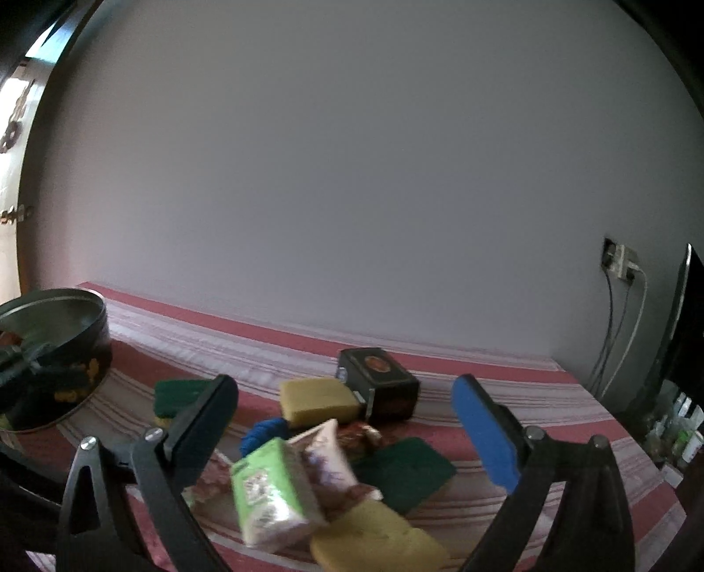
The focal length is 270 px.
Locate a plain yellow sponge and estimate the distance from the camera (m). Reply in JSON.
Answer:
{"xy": [316, 398], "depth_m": 0.236}

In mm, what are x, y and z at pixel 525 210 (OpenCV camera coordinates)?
(324, -163, 393)

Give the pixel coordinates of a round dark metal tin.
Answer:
(57, 353)

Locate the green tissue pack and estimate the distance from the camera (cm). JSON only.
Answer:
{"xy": [272, 492], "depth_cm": 12.2}

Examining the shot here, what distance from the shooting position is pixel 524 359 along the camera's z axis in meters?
0.446

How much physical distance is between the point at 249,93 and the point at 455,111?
0.356 m

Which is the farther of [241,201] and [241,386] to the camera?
[241,201]

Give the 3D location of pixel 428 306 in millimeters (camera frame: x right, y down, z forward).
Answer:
(141, 8, 451)

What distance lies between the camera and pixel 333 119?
1.201ft

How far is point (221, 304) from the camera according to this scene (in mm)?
469

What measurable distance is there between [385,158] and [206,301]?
406 mm

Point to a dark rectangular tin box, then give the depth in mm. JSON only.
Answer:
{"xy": [378, 387], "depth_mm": 233}

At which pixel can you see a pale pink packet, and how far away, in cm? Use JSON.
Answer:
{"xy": [331, 453], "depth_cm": 16.2}

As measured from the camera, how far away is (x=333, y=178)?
397 mm

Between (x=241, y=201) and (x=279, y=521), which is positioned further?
(x=241, y=201)

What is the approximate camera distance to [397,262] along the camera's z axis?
43.2cm

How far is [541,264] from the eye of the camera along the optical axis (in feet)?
1.373

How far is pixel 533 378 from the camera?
1.232 ft

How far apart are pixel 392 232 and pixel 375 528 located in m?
0.390

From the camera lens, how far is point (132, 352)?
27.6 cm

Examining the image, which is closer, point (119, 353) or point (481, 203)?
point (119, 353)

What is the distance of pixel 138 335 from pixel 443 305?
0.499m
